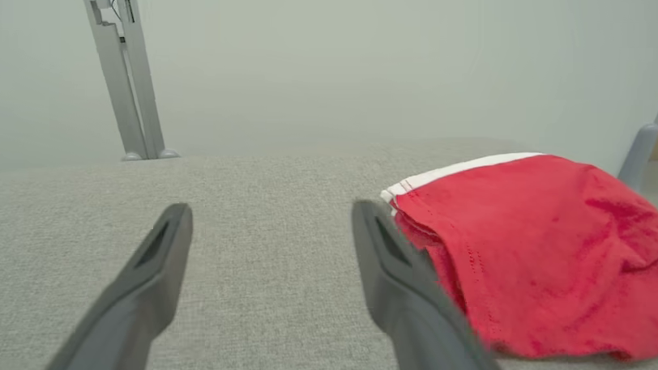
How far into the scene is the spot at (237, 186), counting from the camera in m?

Its depth is about 0.367 m.

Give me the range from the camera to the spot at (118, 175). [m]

The depth is 0.383 m.

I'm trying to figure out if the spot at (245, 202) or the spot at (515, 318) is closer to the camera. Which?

That's the spot at (515, 318).

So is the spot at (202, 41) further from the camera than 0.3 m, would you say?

Yes

